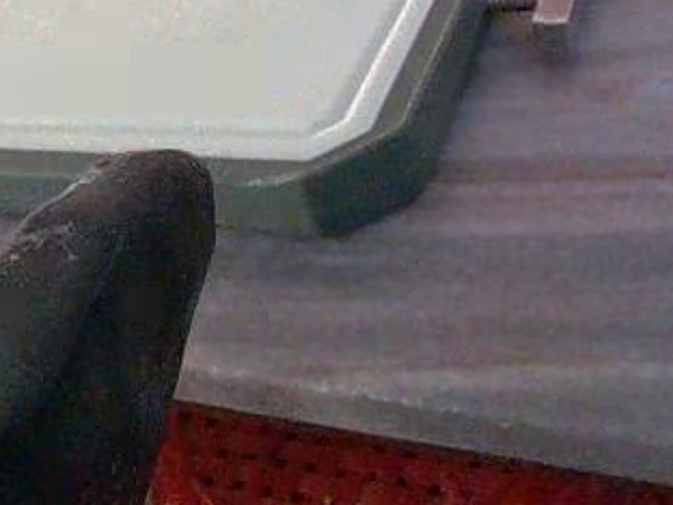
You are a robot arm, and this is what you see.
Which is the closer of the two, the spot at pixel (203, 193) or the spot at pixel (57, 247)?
spot at pixel (57, 247)
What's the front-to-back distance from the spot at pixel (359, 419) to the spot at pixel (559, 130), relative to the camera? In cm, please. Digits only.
3.5
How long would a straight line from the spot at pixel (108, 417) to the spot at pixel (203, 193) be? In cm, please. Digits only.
3.5
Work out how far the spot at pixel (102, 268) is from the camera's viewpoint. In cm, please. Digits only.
7.4
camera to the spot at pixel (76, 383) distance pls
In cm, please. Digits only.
6.9
